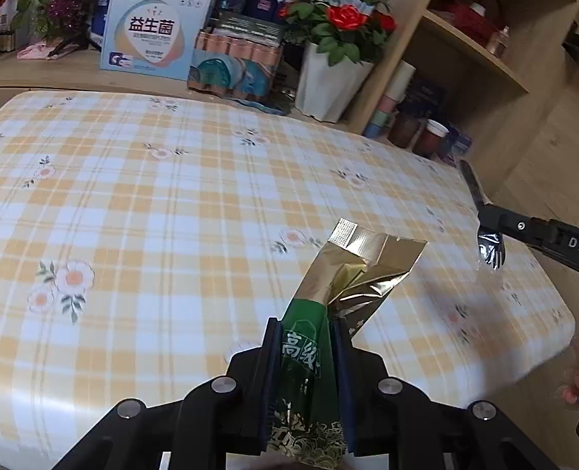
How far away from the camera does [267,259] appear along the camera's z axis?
0.327 meters

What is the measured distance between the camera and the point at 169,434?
0.062m

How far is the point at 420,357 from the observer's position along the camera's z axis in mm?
294

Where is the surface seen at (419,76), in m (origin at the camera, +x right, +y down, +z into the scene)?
(0.430, -0.541, 0.896)

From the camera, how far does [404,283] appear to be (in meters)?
0.374

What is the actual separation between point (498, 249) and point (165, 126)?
48.2 centimetres

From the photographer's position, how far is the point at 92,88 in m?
0.585

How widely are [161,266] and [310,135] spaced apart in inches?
16.94

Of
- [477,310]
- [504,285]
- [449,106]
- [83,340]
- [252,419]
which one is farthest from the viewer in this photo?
[449,106]

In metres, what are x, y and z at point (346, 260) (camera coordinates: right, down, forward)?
(0.025, 0.011, 0.139)

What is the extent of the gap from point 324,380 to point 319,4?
0.694 metres

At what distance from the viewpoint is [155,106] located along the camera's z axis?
501 mm

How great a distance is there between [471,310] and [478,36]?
2.767 ft

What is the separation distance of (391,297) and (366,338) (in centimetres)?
7.5

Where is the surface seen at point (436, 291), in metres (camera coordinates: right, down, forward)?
(0.197, 0.075, 0.384)

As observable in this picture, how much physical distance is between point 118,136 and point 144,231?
20.5 centimetres

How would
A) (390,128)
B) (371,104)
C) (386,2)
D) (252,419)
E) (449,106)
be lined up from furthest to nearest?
(449,106) > (390,128) > (371,104) > (386,2) > (252,419)

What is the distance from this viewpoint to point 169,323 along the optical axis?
0.781ft

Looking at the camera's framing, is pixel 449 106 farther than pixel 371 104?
Yes

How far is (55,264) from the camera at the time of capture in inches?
9.08

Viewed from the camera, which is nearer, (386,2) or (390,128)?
(386,2)

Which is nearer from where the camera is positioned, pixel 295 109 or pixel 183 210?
pixel 183 210

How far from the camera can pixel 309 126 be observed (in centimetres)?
64.0
